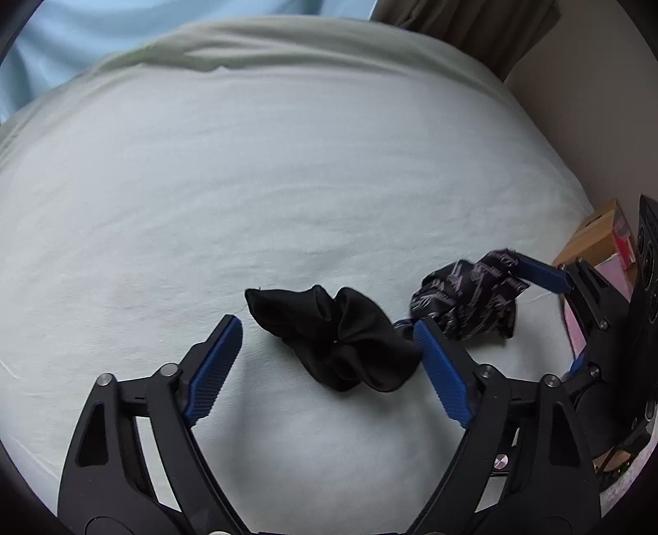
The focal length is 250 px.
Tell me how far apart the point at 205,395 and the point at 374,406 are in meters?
0.087

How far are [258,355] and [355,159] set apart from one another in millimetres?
145

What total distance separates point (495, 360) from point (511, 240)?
114mm

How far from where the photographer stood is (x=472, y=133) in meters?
0.272

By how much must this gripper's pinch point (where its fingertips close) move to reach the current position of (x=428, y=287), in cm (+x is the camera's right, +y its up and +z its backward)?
(6.0, 1.7, -0.9)

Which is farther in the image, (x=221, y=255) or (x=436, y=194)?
(x=436, y=194)

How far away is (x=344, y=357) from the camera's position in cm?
9.6

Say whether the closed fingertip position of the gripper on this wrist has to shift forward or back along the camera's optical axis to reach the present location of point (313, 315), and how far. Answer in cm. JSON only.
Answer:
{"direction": "back", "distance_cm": 3.2}

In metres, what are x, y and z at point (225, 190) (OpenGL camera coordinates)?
(-0.061, 0.041, -0.140)

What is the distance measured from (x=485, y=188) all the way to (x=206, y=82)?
0.978ft

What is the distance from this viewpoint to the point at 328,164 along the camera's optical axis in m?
0.164

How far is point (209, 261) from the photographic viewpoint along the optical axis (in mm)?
124

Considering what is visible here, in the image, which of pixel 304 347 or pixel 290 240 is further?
pixel 290 240

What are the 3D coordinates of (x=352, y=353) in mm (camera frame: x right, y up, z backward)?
(10, -38, -94)

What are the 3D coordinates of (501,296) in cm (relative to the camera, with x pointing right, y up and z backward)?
(10.8, -2.4, -12.8)

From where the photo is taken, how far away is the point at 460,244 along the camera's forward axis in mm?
166

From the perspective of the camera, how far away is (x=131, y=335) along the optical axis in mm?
96

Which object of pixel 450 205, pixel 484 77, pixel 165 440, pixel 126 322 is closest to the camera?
pixel 165 440

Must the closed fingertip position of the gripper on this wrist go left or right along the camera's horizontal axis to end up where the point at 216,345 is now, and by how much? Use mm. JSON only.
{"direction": "left", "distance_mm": 42}

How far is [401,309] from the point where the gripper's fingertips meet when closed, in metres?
0.045

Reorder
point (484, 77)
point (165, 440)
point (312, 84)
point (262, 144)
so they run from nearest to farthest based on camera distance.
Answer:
point (165, 440) < point (262, 144) < point (312, 84) < point (484, 77)

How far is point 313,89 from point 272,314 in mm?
218

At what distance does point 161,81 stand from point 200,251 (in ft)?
0.689

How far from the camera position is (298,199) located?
149mm

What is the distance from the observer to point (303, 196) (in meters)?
0.151

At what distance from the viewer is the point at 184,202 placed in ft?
0.431
